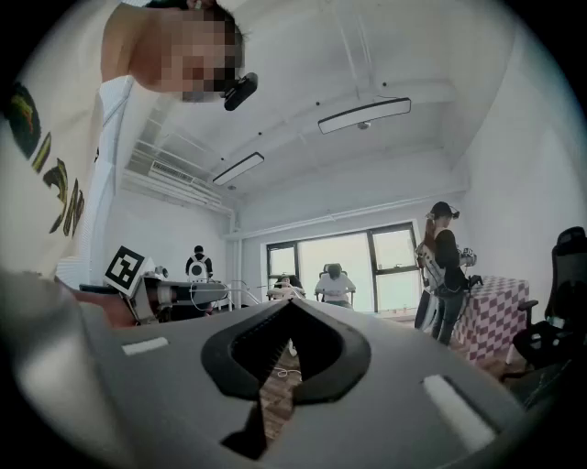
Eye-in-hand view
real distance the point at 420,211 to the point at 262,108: 3.60m
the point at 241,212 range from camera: 4.18m
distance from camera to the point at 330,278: 2.30m
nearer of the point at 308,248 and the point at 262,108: The point at 262,108
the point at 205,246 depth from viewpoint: 3.49m
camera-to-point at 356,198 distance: 2.74m
